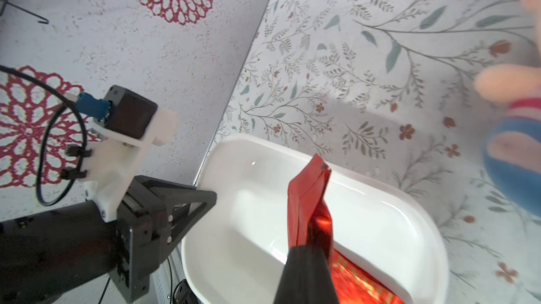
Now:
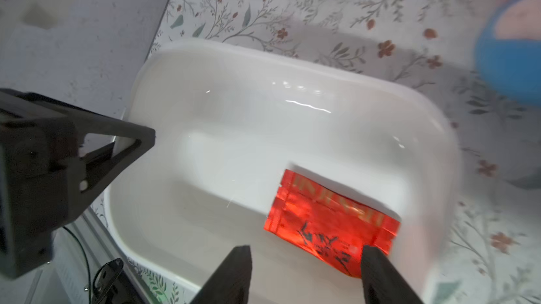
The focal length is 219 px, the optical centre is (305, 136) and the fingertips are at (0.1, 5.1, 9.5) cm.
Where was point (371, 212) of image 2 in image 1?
[380, 289]
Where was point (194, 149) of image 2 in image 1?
[244, 204]
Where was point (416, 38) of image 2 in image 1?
[436, 125]
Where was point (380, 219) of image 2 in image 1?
[389, 298]
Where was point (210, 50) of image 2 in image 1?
[256, 144]
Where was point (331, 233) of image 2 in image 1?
[343, 300]
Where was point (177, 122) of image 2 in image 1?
[233, 183]
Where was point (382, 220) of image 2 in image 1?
[391, 300]
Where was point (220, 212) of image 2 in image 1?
[259, 264]
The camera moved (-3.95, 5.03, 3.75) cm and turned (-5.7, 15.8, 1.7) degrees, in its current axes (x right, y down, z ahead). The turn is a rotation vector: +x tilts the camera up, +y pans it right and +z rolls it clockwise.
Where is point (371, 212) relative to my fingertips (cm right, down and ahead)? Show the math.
Match in image 1: (380, 289)
Lens distortion: small
Corrected for the turn = (380, 289) rotated by (5.7, -15.8, -1.7) degrees = (318, 250)
Disparity in x = 318 − 371 = -53 px
Pixels from centre = 318 − 305 = 13 px
Depth = (focal length × move right − pixels from centre × move ahead) ÷ disparity = (219 × (-3.95) − 13 × 3.75) ÷ (-53) = (-865.05 − 48.75) ÷ (-53) = -913.8 ÷ (-53) = 17.2 cm
Right of the camera ≈ 5.2 cm
Down from the camera ≈ 5.6 cm
From the fingertips = (right, down, depth) − fingertips = (5.2, 5.6, 17.2) − (0.1, 5.1, 9.5) = (5.1, 0.5, 7.7) cm
If I closed now, would that point be between the fingertips? no
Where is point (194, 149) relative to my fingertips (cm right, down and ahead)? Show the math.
Match in image 1: (244, 204)
Lens distortion: small, but non-square pixels can throw off triangulation
Depth ≈ 23.6 cm
Right of the camera = (x − centre x) × depth ÷ focal length = (194 − 305) × 23.6 ÷ 219 = -12.0 cm
Down from the camera = (y − centre y) × depth ÷ focal length = (149 − 136) × 23.6 ÷ 219 = 1.4 cm
From the fingertips = (right, down, depth) − fingertips = (-12.0, 1.4, 23.6) − (0.1, 5.1, 9.5) = (-12.1, -3.7, 14.1) cm
If I closed now, would that point be between the fingertips? no
